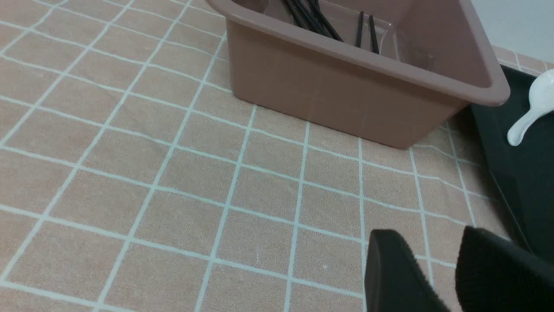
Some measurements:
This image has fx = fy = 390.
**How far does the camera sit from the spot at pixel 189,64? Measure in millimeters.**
That's 348 mm.

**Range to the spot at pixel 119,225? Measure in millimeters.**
Somewhere near 226 mm.

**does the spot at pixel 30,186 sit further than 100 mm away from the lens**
Yes.

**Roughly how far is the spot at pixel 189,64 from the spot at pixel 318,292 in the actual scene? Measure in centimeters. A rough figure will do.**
Straight line: 23 cm.

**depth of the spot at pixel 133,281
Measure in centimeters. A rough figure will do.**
Roughly 21 cm.

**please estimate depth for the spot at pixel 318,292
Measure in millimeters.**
The depth is 234 mm.

